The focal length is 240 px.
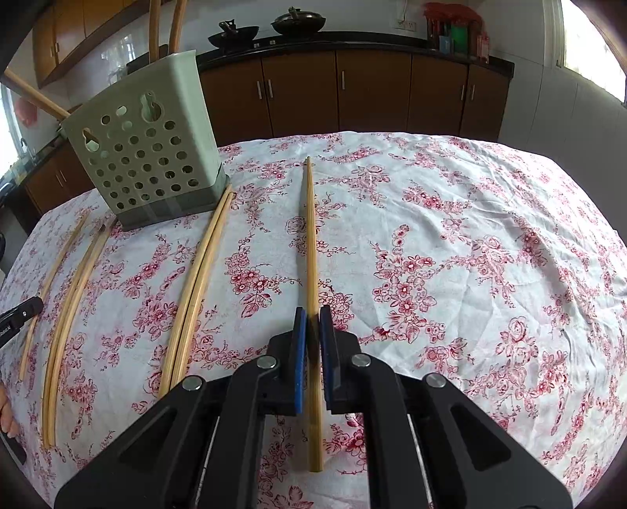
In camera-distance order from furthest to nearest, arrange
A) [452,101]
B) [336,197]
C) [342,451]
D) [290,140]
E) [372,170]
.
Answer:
[452,101]
[290,140]
[372,170]
[336,197]
[342,451]

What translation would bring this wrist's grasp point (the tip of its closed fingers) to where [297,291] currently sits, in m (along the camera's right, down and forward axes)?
(-0.011, -0.014, 0.016)

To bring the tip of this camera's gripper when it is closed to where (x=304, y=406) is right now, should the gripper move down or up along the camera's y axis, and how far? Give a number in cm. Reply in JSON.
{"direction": "down", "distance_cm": 3.7}

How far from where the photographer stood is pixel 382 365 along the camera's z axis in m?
0.070

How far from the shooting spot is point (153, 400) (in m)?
0.099

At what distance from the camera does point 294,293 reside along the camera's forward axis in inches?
5.68

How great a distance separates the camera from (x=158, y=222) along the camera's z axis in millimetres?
205

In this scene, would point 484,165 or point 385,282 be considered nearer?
point 385,282

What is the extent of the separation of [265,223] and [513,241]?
216mm

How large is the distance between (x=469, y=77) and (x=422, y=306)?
5.234ft

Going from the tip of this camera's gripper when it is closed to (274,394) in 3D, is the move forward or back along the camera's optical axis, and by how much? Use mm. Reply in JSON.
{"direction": "back", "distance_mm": 66}

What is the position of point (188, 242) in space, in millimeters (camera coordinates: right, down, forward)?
(-103, -10, 182)

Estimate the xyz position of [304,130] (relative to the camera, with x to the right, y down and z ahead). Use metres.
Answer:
(-0.049, -0.706, 1.253)

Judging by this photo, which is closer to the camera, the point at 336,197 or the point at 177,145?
the point at 177,145

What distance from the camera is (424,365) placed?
0.352 feet

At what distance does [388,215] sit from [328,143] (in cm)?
14.7

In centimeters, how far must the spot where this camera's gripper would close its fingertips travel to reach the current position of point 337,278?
3.3

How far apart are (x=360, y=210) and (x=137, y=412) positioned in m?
0.219

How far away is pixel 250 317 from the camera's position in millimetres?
135

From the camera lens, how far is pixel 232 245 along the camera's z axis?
0.176 m

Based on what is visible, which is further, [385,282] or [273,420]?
[385,282]

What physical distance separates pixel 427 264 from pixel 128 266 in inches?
9.52

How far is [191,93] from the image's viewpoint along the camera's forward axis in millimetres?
137

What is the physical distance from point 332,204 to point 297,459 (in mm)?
182

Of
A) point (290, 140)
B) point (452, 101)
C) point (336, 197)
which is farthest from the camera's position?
point (452, 101)

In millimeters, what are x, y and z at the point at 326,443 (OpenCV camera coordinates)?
(6, 88, 87)

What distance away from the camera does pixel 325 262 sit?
15.9 centimetres
